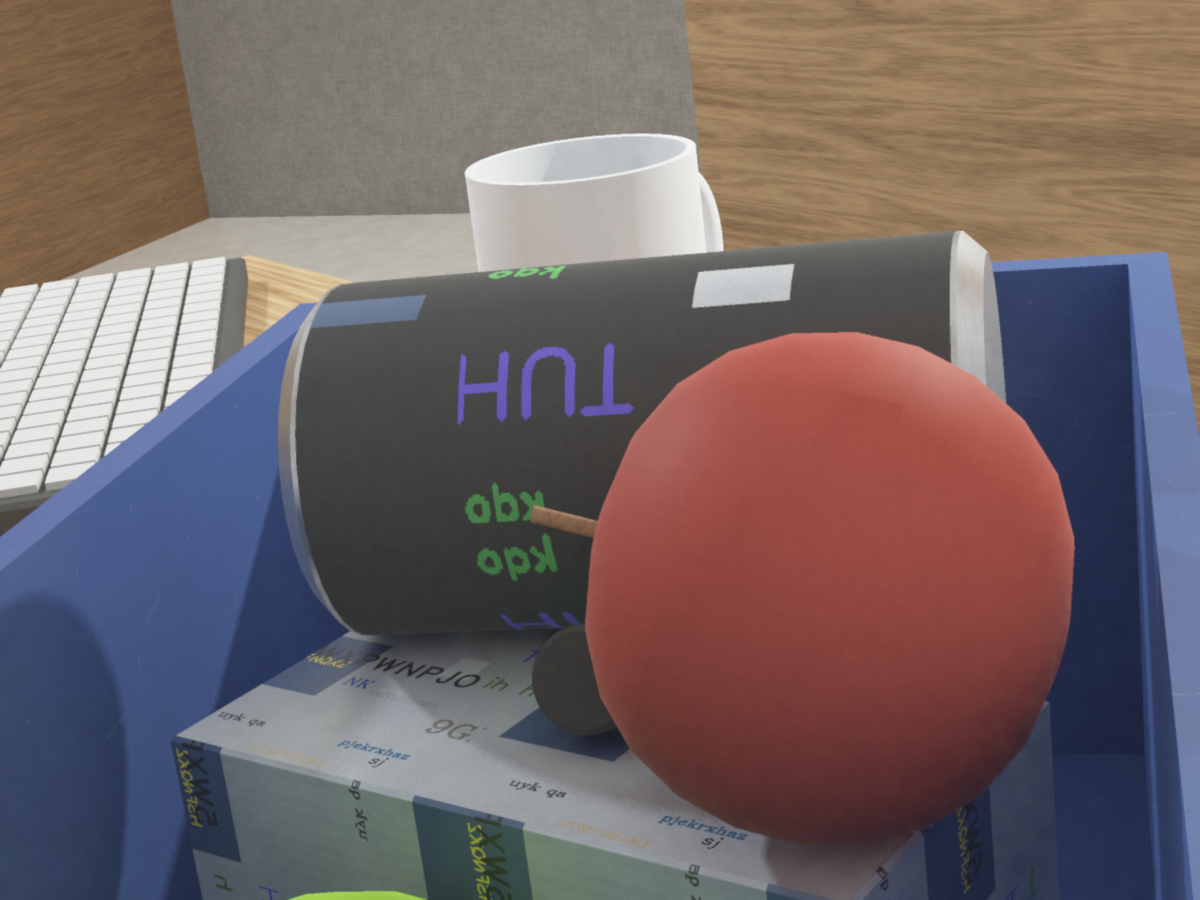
<question>Is the point at (x=125, y=49) farther from the camera than the point at (x=752, y=850)? True or false?</question>
<answer>true</answer>
<question>Is the point at (x=506, y=370) farther from the camera than the keyboard located at (x=104, y=365)? True or false?</question>
<answer>false</answer>
<question>Is the point at (x=520, y=727) farther from the camera than the point at (x=305, y=247)? True or false?</question>
<answer>false</answer>
<question>Is the point at (x=1029, y=403) farther from the camera than the point at (x=871, y=227)? True or false?</question>
<answer>false</answer>
<question>Not the pixel distance, the real one: how far is the keyboard located at (x=104, y=365) from the point at (x=752, y=850) in inches? A rough figure will do.</question>
<answer>24 in</answer>
<question>Estimate the distance that separates the point at (x=125, y=49) and the point at (x=871, y=227). I need it in inches. A rough figure will do.</question>
<answer>149 in</answer>
